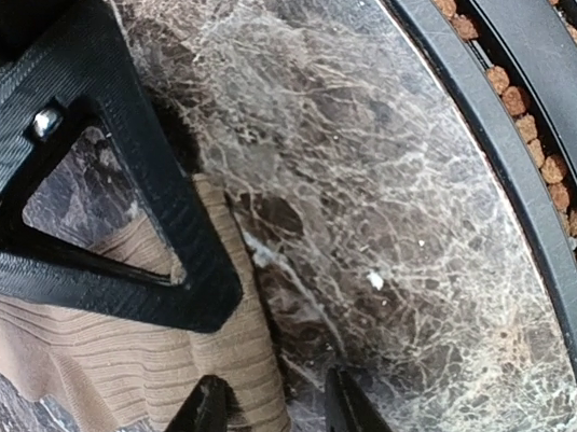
Q: Along the tool's pointing axis, how far past the tip is the tan sock at x=118, y=372? No need to be exact.
A: 1 inch along the approach axis.
Q: Where's the tan sock at x=118, y=372 relative to the claw, left or right?
A: Left, no doubt.
